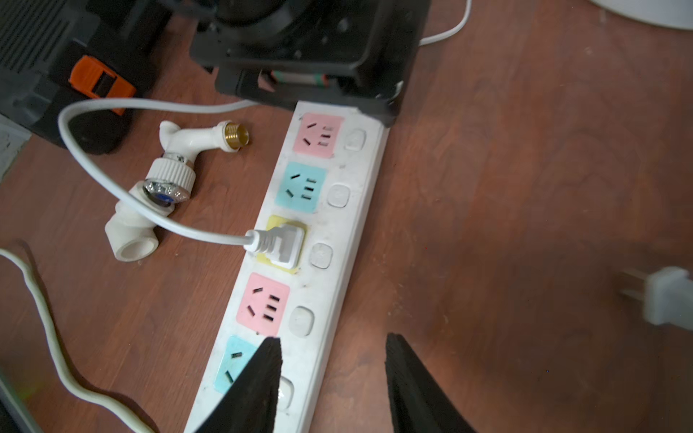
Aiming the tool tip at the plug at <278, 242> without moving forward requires 4.0 cm left and 0.4 cm up.
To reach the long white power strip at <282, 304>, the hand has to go left.
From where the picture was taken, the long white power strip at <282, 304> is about 16.0 cm away.
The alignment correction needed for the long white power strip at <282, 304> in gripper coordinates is 3.8 cm left and 3.3 cm down.
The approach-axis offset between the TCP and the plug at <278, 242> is 6.9 cm.
